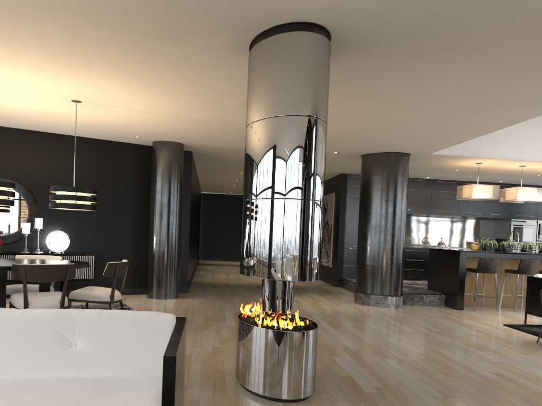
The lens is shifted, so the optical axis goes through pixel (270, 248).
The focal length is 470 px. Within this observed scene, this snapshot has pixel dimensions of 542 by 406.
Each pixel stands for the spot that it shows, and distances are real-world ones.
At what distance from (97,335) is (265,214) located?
5.07 feet

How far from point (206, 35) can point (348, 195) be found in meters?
7.95

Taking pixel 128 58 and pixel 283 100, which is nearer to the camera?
pixel 283 100

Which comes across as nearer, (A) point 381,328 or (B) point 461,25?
(B) point 461,25

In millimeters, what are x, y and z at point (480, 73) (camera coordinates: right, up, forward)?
(1867, 1554, 4168)

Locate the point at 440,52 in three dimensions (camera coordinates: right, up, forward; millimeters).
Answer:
(1353, 1563, 3727)

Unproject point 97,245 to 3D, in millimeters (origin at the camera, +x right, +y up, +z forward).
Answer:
(-3038, 38, 8164)

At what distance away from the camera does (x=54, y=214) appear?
7.80 meters

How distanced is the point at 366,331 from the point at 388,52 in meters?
3.58

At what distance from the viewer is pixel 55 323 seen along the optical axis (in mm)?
2304

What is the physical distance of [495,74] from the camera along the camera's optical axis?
13.7 feet

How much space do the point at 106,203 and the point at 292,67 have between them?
5783 mm

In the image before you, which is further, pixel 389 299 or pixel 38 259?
pixel 389 299

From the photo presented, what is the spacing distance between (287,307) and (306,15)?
2.12 m

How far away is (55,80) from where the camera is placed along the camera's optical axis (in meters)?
4.89

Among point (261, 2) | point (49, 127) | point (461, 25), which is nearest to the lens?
point (261, 2)

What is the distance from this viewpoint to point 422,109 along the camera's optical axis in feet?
17.7

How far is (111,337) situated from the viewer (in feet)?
7.61

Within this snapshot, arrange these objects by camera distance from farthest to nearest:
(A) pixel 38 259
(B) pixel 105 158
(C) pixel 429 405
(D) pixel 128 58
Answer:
1. (B) pixel 105 158
2. (A) pixel 38 259
3. (D) pixel 128 58
4. (C) pixel 429 405

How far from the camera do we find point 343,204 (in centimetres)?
1120

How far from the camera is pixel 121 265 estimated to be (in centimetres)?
571

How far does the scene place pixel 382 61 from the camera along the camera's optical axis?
13.1 feet

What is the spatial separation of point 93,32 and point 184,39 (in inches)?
27.6
